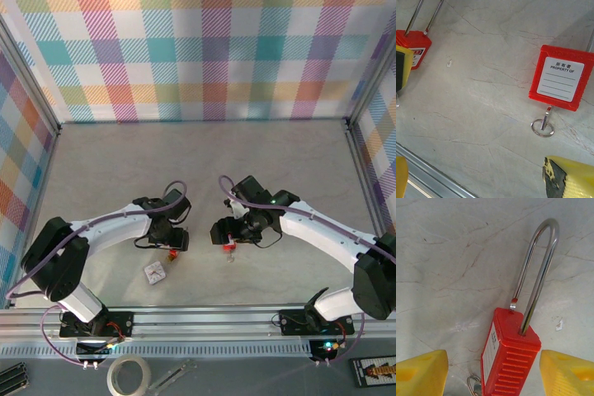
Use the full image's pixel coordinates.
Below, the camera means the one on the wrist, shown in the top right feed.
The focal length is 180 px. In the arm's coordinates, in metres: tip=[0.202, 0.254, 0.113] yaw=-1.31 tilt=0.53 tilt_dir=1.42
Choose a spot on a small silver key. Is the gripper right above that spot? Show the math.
Small silver key: pixel (547, 114)
Spot straight below the gripper: (523, 109)
Offset right in the picture: about 0.025 m
Offset up in the picture: about 0.005 m (measured parallel to the ground, though from here the point appears below the landing spot)
Picture right, in the arm's axes = (cos(yaw), sin(yaw)) = (cos(-1.31), sin(-1.31)) = (0.258, -0.966)
Picture up, in the arm's axes = (-sin(yaw), cos(yaw)) = (0.966, 0.258)
Move = offset right * picture right + offset up * picture up = 0.025 * (0.258, -0.966) + 0.005 * (0.966, 0.258) = (0.011, -0.023) m
New position = tip + move = (0.202, 0.254) + (0.011, -0.023) = (0.213, 0.231) m
Length of the move = sqrt(0.011^2 + (-0.023)^2) = 0.025 m
Lined up (within 0.02 m)? 0.025 >= 0.02, so no
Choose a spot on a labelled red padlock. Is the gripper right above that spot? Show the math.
Labelled red padlock: pixel (562, 76)
Spot straight below the gripper: (523, 109)
Offset right in the picture: about 0.034 m
Offset up in the picture: about 0.037 m
Picture right, in the arm's axes = (cos(yaw), sin(yaw)) = (cos(-1.31), sin(-1.31)) = (0.258, -0.966)
Picture up, in the arm's axes = (-sin(yaw), cos(yaw)) = (0.966, 0.258)
Move = offset right * picture right + offset up * picture up = 0.034 * (0.258, -0.966) + 0.037 * (0.966, 0.258) = (0.045, -0.023) m
New position = tip + move = (0.202, 0.254) + (0.045, -0.023) = (0.247, 0.231) m
Length of the move = sqrt(0.045^2 + (-0.023)^2) = 0.051 m
Lined up (within 0.02 m)? 0.051 >= 0.02, so no
